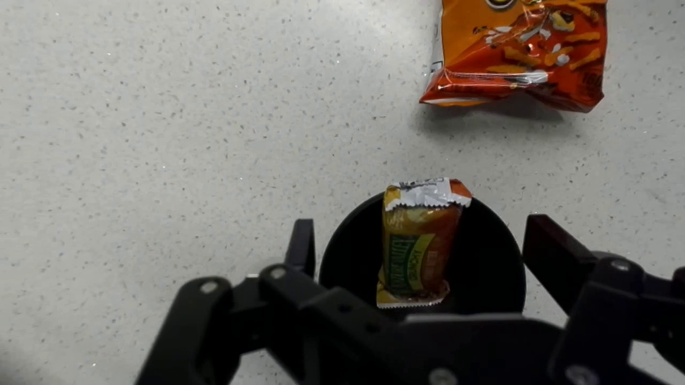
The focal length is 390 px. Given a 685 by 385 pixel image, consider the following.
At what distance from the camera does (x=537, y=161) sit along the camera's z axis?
287 mm

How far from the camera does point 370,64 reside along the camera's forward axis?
282mm

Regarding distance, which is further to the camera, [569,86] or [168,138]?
[168,138]

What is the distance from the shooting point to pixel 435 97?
0.819 feet

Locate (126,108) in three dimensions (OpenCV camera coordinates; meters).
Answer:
(-0.160, -0.062, 0.287)

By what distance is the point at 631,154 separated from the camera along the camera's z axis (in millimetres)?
286

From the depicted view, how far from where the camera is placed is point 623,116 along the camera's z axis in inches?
11.15

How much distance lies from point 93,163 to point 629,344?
1.071 feet

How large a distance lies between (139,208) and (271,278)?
0.225m

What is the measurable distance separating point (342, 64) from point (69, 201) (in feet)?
0.742

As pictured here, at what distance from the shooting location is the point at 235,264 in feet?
0.973

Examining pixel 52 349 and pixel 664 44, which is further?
pixel 52 349

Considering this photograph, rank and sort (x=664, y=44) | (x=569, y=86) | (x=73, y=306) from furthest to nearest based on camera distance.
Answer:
(x=73, y=306) > (x=664, y=44) > (x=569, y=86)

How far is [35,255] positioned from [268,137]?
19.9 cm

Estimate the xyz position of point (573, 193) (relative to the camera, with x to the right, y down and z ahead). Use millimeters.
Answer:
(168, 0, 289)

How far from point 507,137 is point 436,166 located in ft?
0.182

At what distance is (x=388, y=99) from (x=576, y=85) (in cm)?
11.9

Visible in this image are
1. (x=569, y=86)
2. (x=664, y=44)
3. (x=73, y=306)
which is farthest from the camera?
(x=73, y=306)

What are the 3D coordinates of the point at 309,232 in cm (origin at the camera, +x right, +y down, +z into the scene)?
(-1.3, 1.4, 14.4)

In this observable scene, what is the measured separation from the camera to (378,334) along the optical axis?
8.4cm

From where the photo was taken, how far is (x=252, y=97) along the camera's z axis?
28.5 centimetres

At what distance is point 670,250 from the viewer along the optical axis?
29.2 centimetres

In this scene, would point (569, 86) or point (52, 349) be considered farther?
point (52, 349)
